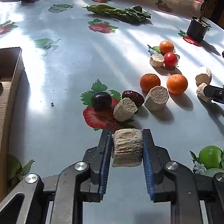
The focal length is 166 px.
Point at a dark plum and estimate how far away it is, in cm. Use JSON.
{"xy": [101, 100], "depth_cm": 20.8}
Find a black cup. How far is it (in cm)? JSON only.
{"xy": [197, 29], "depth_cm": 43.9}
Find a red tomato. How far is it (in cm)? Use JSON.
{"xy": [170, 59], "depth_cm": 30.5}
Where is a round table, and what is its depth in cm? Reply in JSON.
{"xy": [63, 60], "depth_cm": 27.4}
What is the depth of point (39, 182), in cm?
6.3
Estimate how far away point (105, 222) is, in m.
0.123
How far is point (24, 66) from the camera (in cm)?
24.7
